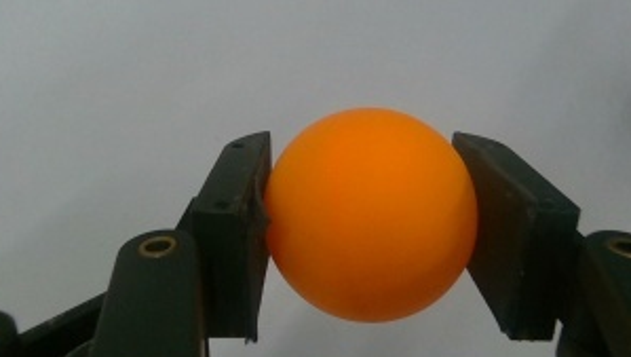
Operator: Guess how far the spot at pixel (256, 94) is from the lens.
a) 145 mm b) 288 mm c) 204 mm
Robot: c
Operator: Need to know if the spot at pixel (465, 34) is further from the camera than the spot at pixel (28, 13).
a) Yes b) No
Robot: a
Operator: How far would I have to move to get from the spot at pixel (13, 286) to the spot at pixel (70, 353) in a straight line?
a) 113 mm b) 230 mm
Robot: a
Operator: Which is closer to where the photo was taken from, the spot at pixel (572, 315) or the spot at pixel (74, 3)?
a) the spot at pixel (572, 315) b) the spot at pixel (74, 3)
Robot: a
